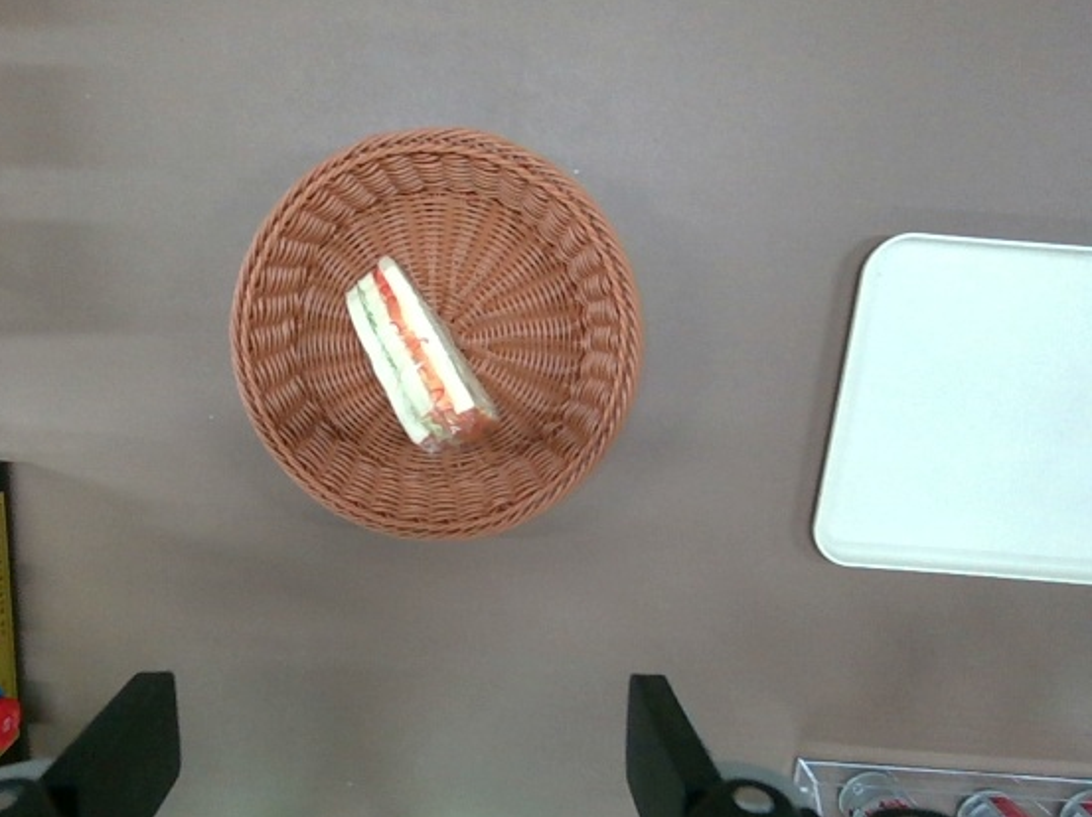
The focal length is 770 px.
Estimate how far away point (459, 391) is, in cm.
48.6
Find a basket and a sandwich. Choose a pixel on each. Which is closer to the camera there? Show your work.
Basket: pixel (305, 275), depth ≈ 57.1 cm
Sandwich: pixel (415, 358), depth ≈ 50.2 cm
Comparison: 50.2 < 57.1
Answer: sandwich
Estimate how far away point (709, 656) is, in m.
0.657
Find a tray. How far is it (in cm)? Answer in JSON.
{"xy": [964, 407], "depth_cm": 59.9}
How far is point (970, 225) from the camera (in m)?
0.569
